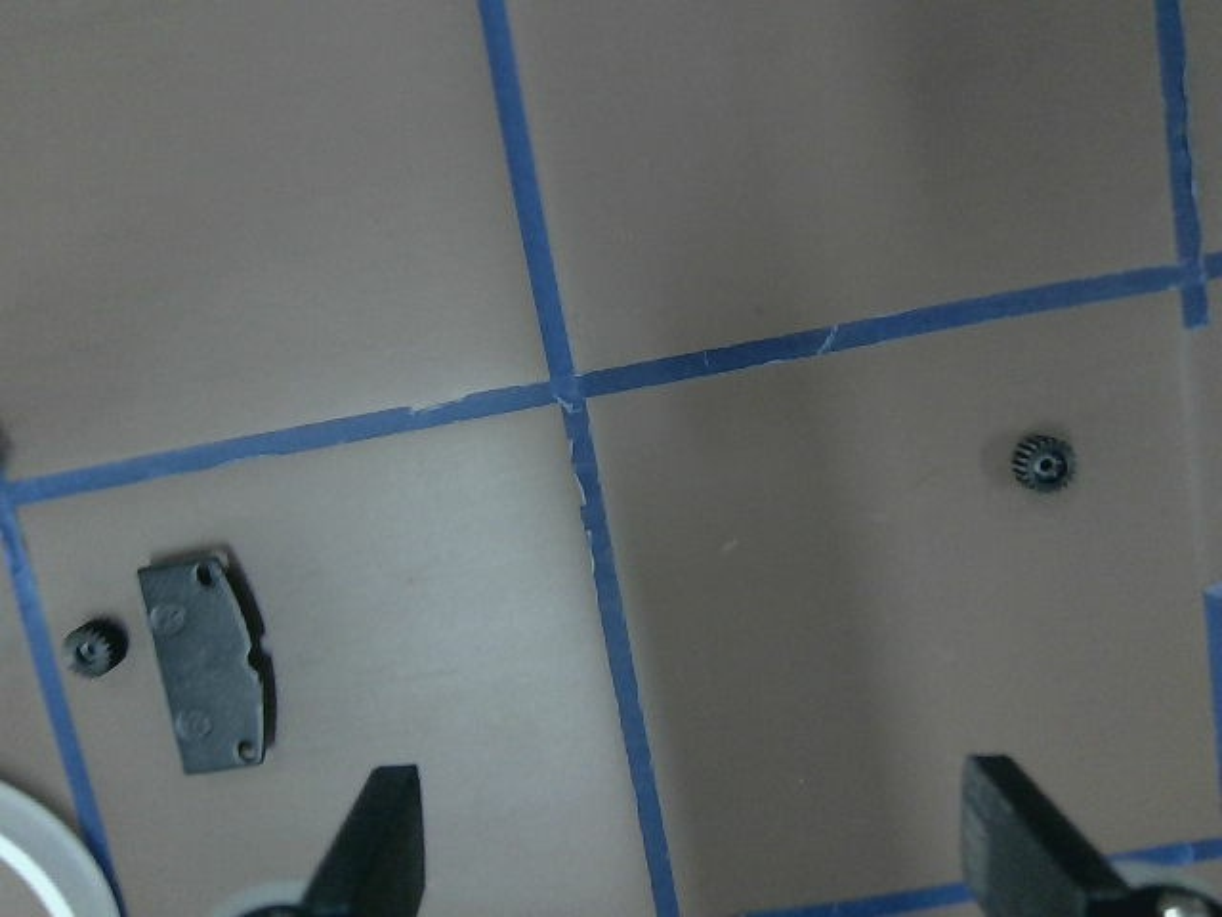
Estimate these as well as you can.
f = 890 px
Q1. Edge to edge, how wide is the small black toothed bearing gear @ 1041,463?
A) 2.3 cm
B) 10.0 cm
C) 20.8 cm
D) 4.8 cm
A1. A)

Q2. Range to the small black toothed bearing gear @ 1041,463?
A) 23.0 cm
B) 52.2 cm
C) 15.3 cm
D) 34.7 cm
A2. D)

